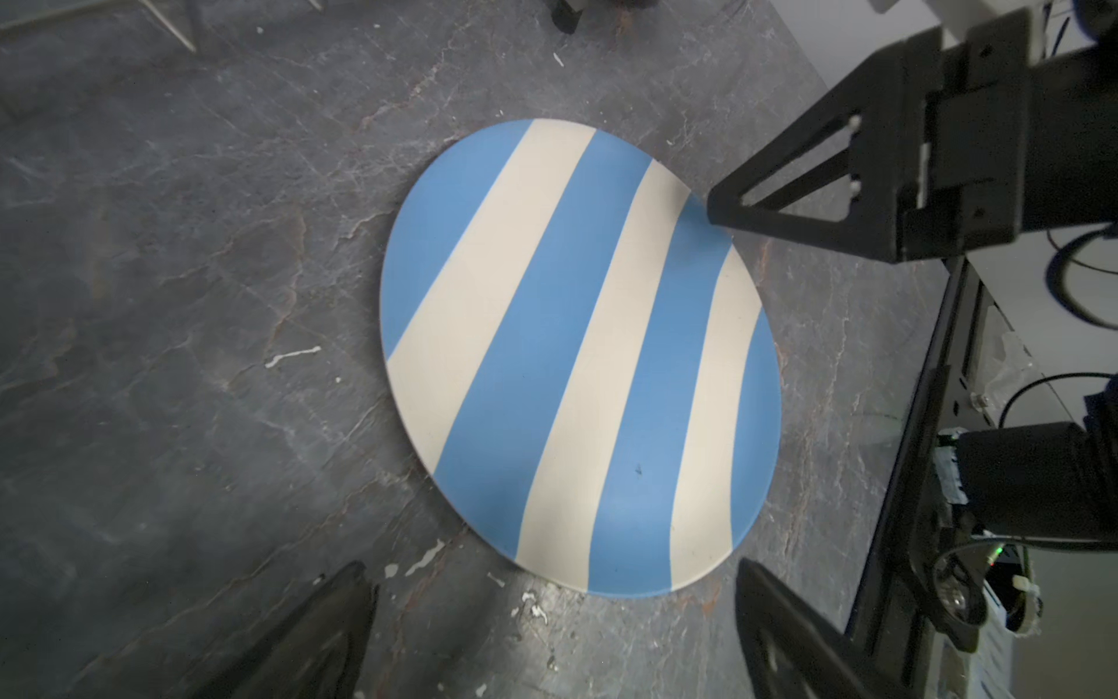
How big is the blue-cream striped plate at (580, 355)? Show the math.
Actual size ≈ 19.7 cm
Edge pixels: (480, 131), (680, 586)
Size in the image = √((680 − 480)² + (586 − 131)²) = 497 px
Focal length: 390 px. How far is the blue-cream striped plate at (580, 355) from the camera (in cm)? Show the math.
Distance = focal length × actual size / size in the image = 390 × 19.7 / 497 = 15.5 cm
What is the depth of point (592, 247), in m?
0.184
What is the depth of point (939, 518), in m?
0.248
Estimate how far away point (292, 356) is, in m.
0.125
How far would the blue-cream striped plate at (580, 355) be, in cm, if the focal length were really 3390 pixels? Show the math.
Distance = focal length × actual size / size in the image = 3390 × 19.7 / 497 = 134.4 cm
